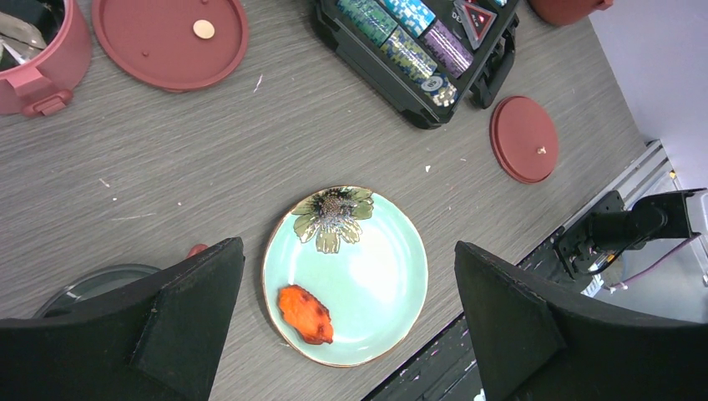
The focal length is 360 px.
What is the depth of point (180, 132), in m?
0.369
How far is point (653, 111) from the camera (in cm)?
72.7
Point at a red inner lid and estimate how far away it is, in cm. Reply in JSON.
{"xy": [524, 137], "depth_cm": 56.1}
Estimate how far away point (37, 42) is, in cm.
31.5
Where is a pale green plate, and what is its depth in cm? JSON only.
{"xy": [365, 279], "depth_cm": 42.5}
